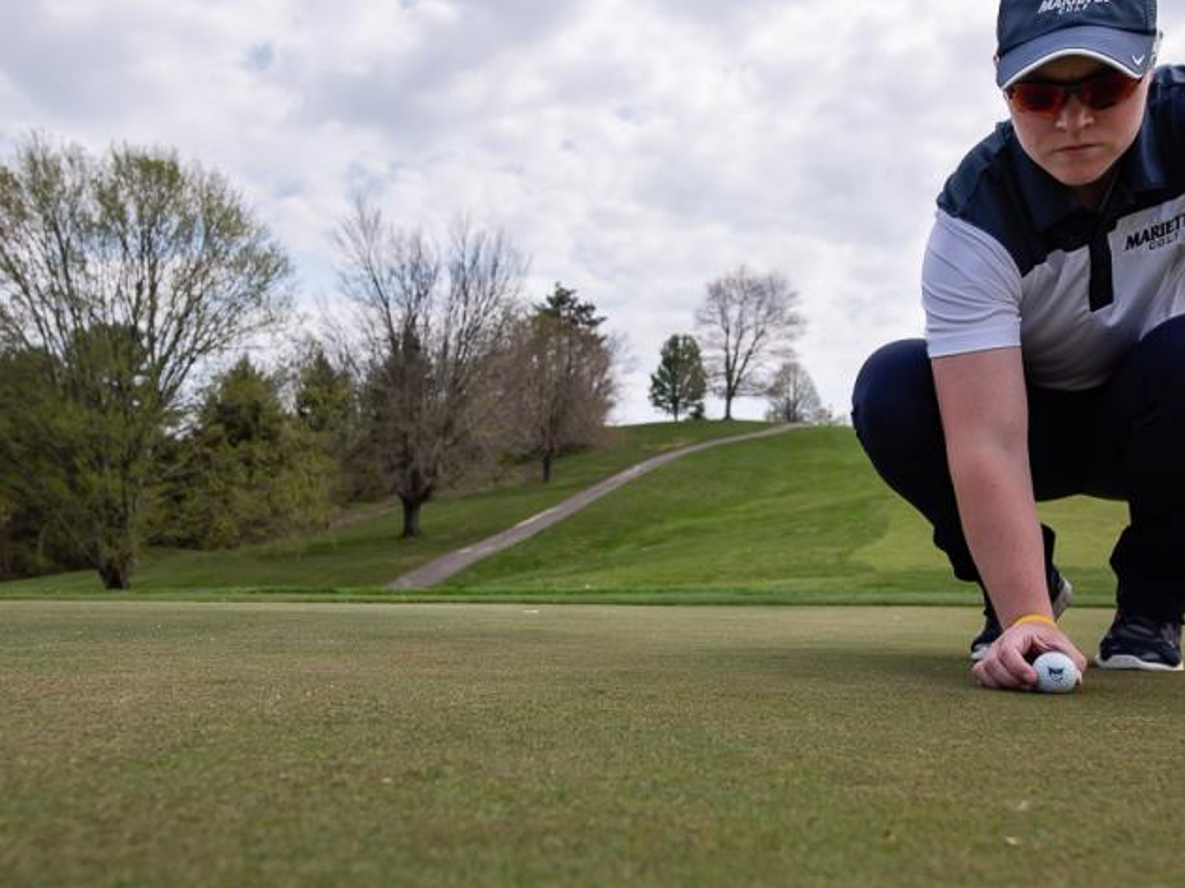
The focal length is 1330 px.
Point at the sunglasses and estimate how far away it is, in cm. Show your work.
Position in the image: (1080, 89)
Edges: (1009, 100), (1138, 85)
Size in the image = sqrt((1138 - 1009)^2 + (100 - 85)^2) = 130 px
Real size: about 15.0 cm
Depth = focal length * real size / size in the image = 1330 * 15.0 / 130 = 153.5 cm
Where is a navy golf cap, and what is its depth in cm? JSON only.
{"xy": [1078, 4], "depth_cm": 145.2}
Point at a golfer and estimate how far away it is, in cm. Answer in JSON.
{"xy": [1114, 301], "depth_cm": 170.2}
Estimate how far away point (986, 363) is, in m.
1.624
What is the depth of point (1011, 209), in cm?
165.0
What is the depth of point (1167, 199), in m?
1.653
